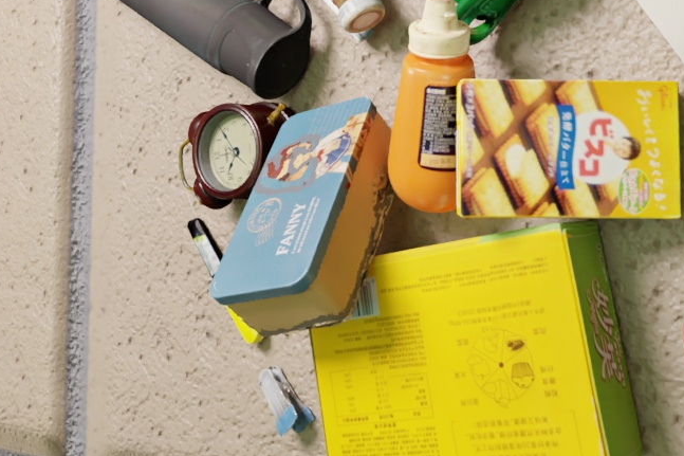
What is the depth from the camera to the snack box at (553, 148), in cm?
61.4
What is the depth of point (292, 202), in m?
0.64
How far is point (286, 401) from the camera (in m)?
0.75
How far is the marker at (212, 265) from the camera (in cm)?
80.2
